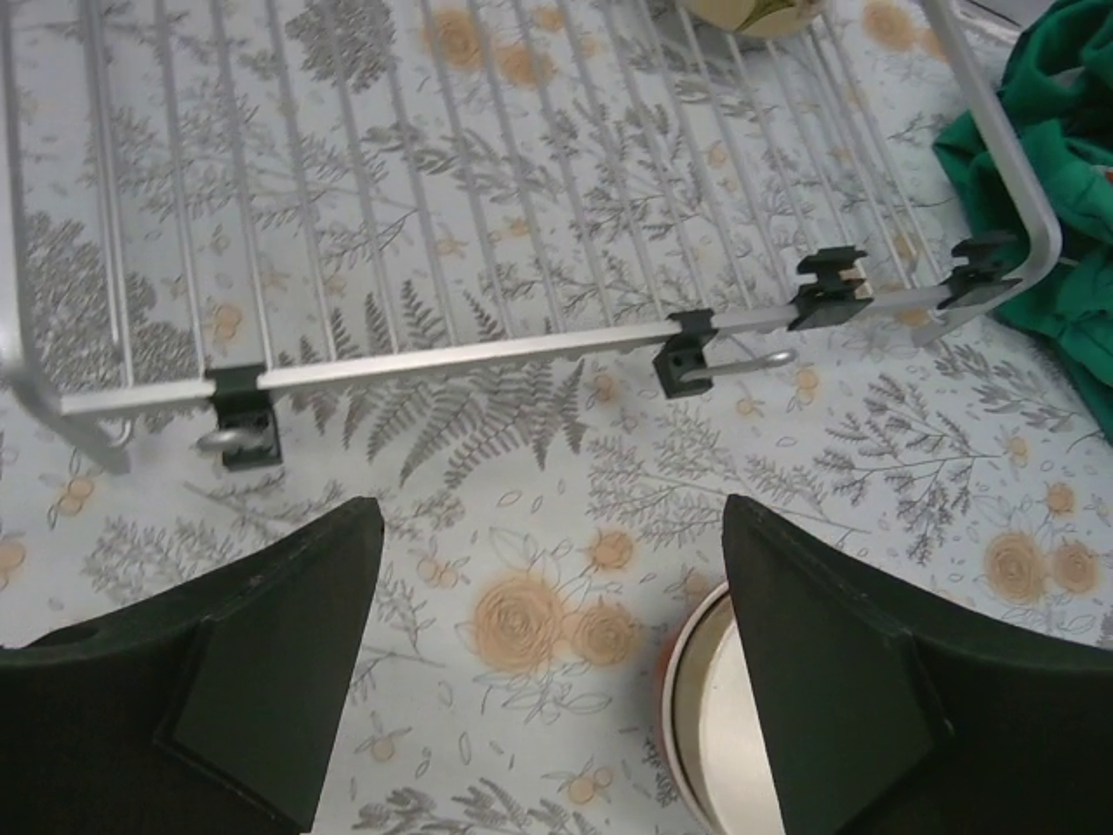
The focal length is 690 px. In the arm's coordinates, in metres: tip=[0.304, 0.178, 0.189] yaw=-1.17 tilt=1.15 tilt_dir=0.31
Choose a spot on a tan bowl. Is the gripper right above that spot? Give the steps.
Tan bowl: pixel (713, 743)
Where the gripper would land: (479, 566)
Gap right in the image ≈ 0.073 m
Gap up in the image ≈ -0.064 m
Image right, in the arm's axes = (cos(yaw), sin(yaw)) = (cos(-1.17), sin(-1.17)) = (0.390, -0.921)
Image up, in the arm's axes = (-sin(yaw), cos(yaw)) = (0.921, 0.390)
Move = gap right × image right + gap up × image up = 0.073 × (0.390, -0.921) + (-0.064) × (0.921, 0.390) = (-0.030, -0.092) m
Goal = tip + move = (0.304, 0.178) + (-0.030, -0.092) = (0.274, 0.086) m
Length of the move = √((-0.030)² + (-0.092)²) = 0.097 m
Lined up (within 0.02 m)? 0.097 ≥ 0.02, so no
